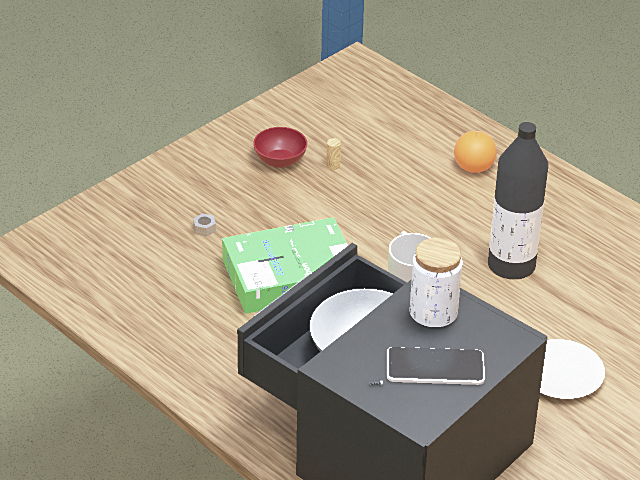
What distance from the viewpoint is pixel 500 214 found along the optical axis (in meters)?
3.20

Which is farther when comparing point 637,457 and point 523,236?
point 523,236

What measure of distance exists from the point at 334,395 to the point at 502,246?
64.0cm

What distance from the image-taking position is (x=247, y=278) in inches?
125.35

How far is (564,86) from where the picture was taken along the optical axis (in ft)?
17.19

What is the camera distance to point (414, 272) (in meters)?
2.78

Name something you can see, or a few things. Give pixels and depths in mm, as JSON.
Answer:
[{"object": "bottle", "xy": [518, 206], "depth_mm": 3165}, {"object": "box", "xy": [278, 259], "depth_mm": 3225}]

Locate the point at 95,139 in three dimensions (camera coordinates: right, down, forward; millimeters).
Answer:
(-622, -278, 5004)

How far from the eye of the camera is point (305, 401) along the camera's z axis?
277.8cm

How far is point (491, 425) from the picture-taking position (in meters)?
2.79

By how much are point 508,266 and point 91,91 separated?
7.263 ft

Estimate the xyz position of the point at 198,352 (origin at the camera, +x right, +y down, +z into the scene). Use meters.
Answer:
(-0.209, 0.194, 3.113)

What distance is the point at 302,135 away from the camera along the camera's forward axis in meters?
3.52

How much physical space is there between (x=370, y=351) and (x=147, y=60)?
2.68 m

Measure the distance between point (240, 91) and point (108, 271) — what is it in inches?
78.20

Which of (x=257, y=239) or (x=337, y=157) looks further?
(x=337, y=157)

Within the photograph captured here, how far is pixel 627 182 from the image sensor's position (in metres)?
4.90

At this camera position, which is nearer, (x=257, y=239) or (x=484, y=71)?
(x=257, y=239)
